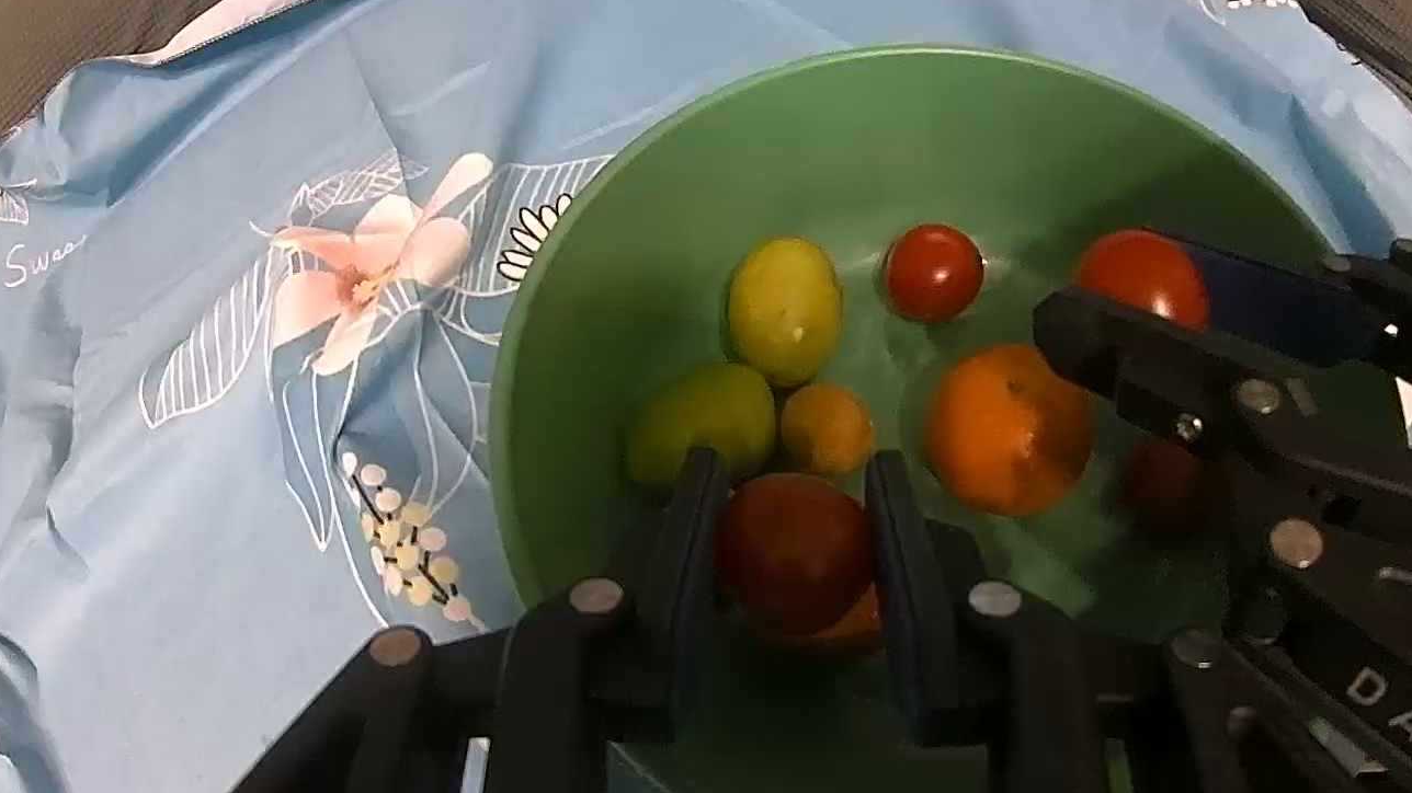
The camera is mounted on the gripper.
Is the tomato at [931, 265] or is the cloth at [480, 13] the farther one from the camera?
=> cloth
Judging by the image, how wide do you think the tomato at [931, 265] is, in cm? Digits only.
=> 3.2
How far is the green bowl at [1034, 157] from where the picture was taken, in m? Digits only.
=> 0.202
